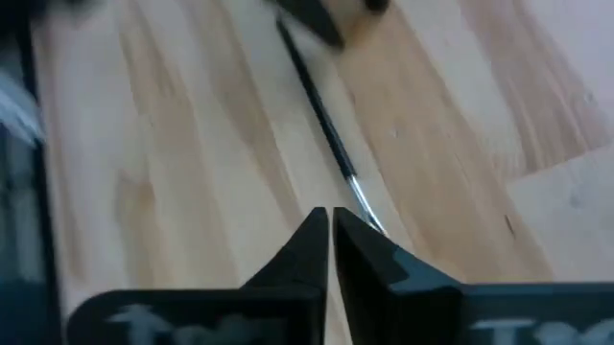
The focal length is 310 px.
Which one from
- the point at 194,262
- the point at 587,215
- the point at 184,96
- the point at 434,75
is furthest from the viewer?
the point at 184,96

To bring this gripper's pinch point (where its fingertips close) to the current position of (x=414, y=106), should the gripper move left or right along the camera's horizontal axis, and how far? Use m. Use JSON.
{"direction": "right", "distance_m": 0.040}

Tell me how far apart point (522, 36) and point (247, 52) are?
0.137 metres

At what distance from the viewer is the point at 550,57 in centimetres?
12.7

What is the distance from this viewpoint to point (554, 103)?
12.4cm

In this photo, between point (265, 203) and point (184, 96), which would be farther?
point (184, 96)

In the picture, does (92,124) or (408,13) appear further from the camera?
(92,124)

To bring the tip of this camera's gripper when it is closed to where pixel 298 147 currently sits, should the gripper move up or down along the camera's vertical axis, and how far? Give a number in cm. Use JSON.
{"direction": "up", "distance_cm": 3.0}

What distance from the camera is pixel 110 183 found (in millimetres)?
204

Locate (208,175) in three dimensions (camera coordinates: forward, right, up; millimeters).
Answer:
(177, -55, -3)

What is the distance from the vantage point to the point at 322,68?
0.163 meters

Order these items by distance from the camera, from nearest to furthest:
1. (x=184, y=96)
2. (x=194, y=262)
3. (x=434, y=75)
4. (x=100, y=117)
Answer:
(x=434, y=75) → (x=194, y=262) → (x=184, y=96) → (x=100, y=117)

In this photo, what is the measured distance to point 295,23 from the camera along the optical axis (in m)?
0.173

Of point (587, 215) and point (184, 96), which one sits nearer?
point (587, 215)

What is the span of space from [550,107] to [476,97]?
2.7 centimetres

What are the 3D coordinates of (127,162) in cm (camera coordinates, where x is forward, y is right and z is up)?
(20.2, -11.7, 0.5)

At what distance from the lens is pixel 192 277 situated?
17.1 cm

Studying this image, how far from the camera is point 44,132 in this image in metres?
0.238

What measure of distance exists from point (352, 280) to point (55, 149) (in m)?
0.253

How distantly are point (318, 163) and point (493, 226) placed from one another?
80mm

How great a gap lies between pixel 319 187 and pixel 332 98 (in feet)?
0.150

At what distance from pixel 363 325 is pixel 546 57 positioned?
0.131 meters

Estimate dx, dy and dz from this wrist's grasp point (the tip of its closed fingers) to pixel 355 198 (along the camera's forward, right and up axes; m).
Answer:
(0.037, 0.013, 0.005)

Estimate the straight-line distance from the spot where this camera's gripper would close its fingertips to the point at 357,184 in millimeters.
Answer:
42

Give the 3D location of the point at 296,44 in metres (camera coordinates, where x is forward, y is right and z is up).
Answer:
(0.170, -0.005, 0.069)

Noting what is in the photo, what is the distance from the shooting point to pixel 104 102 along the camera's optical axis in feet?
0.718

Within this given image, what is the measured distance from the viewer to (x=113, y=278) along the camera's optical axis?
0.190 meters
